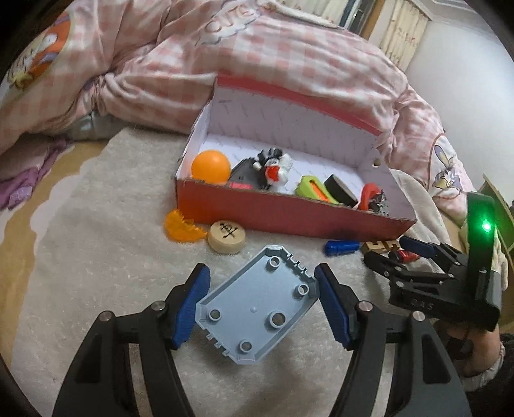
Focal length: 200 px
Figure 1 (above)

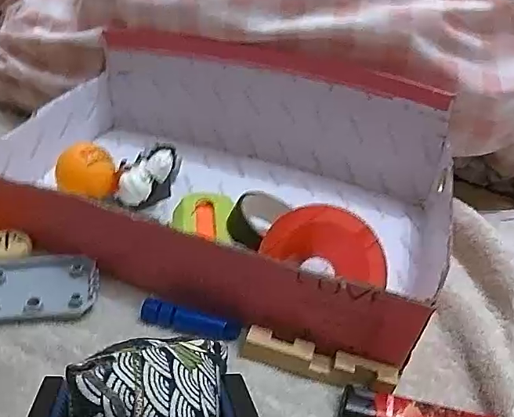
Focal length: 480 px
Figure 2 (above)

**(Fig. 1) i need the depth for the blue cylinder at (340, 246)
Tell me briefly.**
About 18.5 cm from the camera.

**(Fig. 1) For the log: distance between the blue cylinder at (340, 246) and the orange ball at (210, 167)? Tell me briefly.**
That's roughly 14.8 cm.

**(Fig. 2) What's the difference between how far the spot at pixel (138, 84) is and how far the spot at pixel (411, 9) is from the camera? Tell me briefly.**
Around 8.3 cm deeper.

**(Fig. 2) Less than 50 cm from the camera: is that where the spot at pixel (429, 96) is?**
Yes.

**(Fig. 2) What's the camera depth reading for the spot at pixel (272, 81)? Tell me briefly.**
The spot at pixel (272, 81) sits about 34.4 cm away.

